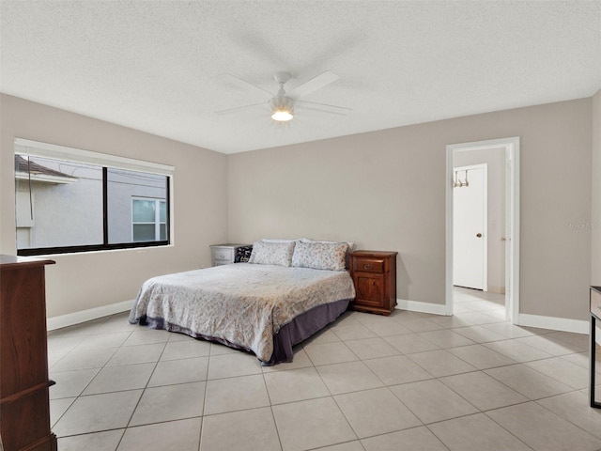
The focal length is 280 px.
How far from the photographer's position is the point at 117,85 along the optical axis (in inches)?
103

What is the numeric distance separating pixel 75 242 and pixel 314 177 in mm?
3374

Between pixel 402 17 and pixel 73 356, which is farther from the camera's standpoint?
pixel 73 356

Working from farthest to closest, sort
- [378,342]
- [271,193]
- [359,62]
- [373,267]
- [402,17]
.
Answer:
[271,193]
[373,267]
[378,342]
[359,62]
[402,17]

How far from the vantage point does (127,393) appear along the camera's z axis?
1.98m

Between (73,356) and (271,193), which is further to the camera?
(271,193)

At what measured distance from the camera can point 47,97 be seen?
2861 millimetres

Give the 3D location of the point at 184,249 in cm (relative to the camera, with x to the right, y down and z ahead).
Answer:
(-192, 40, 460)

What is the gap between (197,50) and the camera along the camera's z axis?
2076mm

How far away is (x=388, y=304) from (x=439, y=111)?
8.06ft

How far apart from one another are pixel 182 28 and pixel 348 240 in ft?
10.6

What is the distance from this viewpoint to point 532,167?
317 cm

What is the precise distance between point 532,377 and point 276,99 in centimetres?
305

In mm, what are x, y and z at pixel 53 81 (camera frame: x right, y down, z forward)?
(-2258, -1315, 2531)

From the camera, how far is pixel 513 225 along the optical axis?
129 inches

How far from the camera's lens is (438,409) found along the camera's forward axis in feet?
5.89

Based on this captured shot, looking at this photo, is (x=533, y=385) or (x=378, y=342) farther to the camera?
(x=378, y=342)

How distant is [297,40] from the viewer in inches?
77.2

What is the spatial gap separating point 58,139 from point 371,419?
13.5 ft

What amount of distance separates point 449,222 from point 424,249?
0.46 m

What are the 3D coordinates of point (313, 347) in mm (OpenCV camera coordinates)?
(124, 1194, 2725)

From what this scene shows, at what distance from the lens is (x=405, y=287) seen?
3850 millimetres

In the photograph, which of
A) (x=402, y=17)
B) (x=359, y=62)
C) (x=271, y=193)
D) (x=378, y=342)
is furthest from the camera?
(x=271, y=193)
